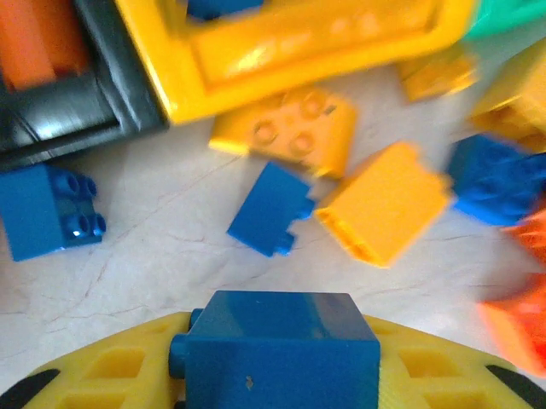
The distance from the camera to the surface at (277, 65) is 11.8 cm.
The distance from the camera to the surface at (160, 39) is 10.0 cm.
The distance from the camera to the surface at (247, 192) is 15.4 cm.
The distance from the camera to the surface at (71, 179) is 12.8 cm.
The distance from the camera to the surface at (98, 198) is 14.9 cm.
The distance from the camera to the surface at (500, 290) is 15.9 cm.
